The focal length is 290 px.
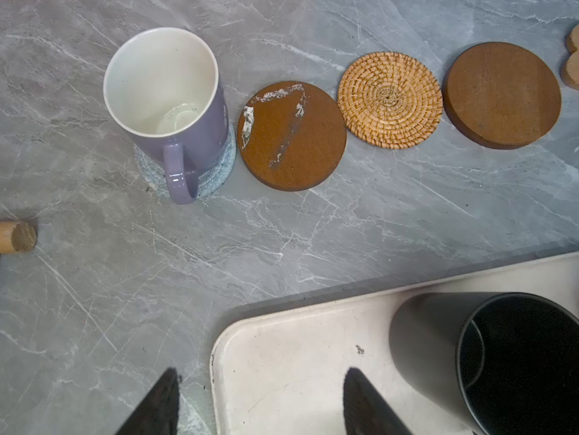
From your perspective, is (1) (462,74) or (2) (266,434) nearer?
(2) (266,434)

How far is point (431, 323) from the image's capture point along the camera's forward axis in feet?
0.68

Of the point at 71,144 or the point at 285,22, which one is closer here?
the point at 71,144

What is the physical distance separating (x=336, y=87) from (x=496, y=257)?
219 mm

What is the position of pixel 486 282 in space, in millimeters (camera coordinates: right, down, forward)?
(173, 55, 276)

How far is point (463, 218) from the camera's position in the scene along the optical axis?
29.2 cm

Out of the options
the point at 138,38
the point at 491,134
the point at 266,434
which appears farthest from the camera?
the point at 491,134

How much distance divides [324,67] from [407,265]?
0.21 meters

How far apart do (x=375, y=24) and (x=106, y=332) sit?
0.41 meters

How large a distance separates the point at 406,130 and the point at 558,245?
0.548ft

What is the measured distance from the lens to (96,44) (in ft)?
1.06

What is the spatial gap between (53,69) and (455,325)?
0.45 m

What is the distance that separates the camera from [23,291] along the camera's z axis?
0.25m

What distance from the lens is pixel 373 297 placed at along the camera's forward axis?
0.27 meters

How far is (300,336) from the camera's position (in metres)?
0.26

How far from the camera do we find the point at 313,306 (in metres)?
0.25

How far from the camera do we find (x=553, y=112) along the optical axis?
310 millimetres

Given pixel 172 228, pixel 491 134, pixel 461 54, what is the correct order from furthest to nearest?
pixel 461 54 > pixel 491 134 > pixel 172 228

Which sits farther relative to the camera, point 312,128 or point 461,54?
point 461,54

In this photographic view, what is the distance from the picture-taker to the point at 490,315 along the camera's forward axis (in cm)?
23.5

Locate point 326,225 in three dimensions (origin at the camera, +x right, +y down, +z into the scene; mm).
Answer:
(34, 7, 284)

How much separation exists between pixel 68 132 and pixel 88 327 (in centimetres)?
19.3

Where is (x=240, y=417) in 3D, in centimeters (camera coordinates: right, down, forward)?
(-4.2, 15.6, 23.9)
